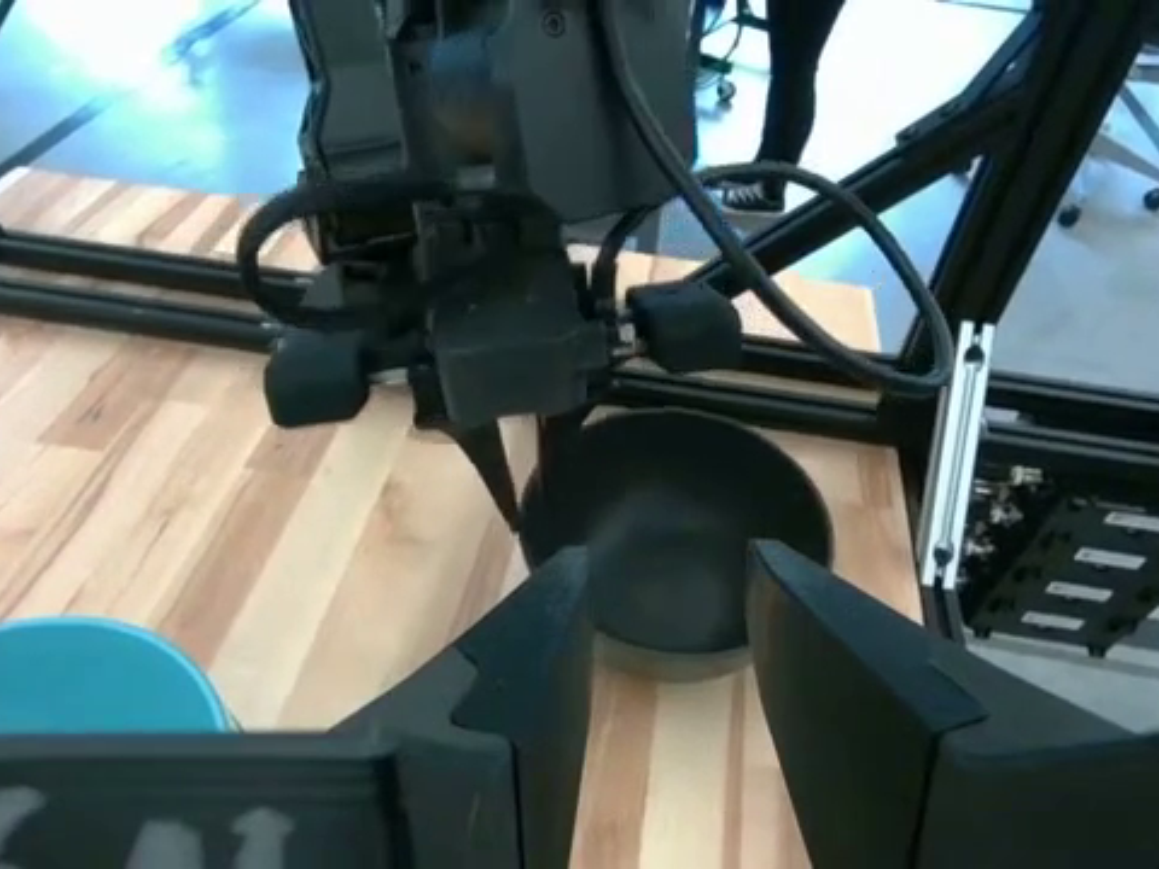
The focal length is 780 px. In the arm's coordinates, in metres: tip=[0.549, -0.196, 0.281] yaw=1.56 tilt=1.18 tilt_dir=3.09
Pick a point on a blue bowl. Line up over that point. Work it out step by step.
Blue bowl: pixel (37, 674)
Spot straight below the gripper: below the picture
Gap right in the picture ≈ -0.185 m
Gap up in the picture ≈ 0.074 m
Picture right, in the arm's axes = (cos(yaw), sin(yaw)) = (cos(1.56), sin(1.56)) = (0.011, 1.000)
Picture up, in the arm's axes = (-sin(yaw), cos(yaw)) = (-1.000, 0.011)
Move = gap right × picture right + gap up × picture up = -0.185 × (0.011, 1.000) + 0.074 × (-1.000, 0.011) = (-0.076, -0.184) m
New position = tip + move = (0.549, -0.196) + (-0.076, -0.184) = (0.473, -0.380) m
Length of the move = √((-0.076)² + (-0.184)²) = 0.199 m
Lined up to begin with (within 0.02 m)? 0.199 ≥ 0.02, so no
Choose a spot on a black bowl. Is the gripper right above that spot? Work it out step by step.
Black bowl: pixel (670, 486)
Spot straight below the gripper: below the picture
Gap right in the picture ≈ 0.056 m
Gap up in the picture ≈ 0.247 m
Picture right, in the arm's axes = (cos(yaw), sin(yaw)) = (cos(1.56), sin(1.56)) = (0.011, 1.000)
Picture up, in the arm's axes = (-sin(yaw), cos(yaw)) = (-1.000, 0.011)
Move = gap right × picture right + gap up × picture up = 0.056 × (0.011, 1.000) + 0.247 × (-1.000, 0.011) = (-0.246, 0.059) m
New position = tip + move = (0.549, -0.196) + (-0.246, 0.059) = (0.303, -0.137) m
Length of the move = √((-0.246)² + 0.059²) = 0.253 m
Lined up (within 0.02 m)? 0.253 ≥ 0.02, so no
